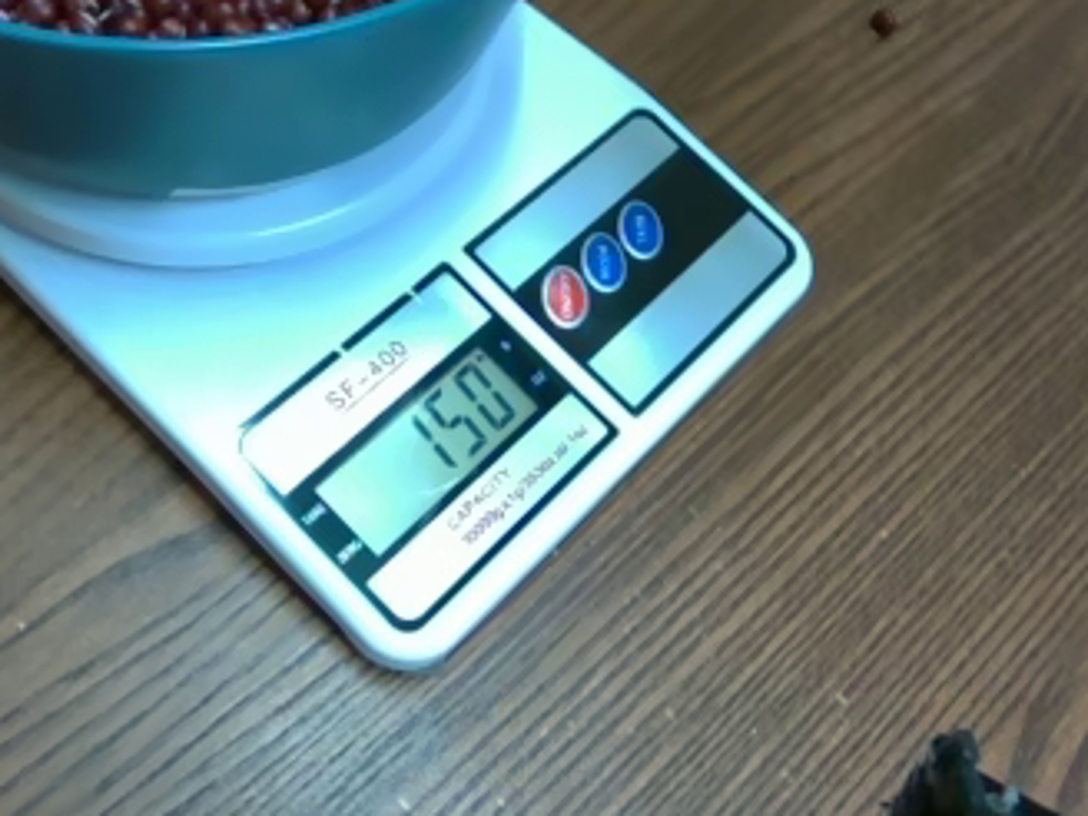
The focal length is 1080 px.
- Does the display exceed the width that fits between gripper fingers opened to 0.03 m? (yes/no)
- No.
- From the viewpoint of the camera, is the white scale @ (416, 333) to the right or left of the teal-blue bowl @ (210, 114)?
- Right.
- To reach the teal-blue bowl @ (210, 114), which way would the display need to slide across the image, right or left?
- Left.
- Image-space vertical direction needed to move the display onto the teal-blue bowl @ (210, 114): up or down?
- Up.
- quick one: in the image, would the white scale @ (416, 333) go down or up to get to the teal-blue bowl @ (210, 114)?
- Up.
